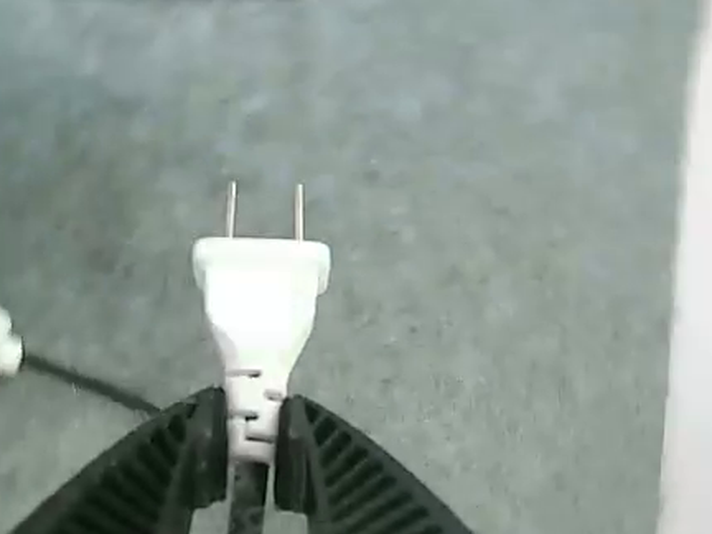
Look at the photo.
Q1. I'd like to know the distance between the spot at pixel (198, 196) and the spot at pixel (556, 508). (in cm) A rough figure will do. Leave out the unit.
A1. 27

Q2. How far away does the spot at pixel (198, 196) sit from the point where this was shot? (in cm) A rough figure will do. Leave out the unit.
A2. 31

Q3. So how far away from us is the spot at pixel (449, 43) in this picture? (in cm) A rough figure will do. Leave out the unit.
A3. 37

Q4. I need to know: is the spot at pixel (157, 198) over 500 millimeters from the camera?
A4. No

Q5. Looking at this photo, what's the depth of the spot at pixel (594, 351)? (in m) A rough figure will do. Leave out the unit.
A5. 0.44

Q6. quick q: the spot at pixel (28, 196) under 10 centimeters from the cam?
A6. No

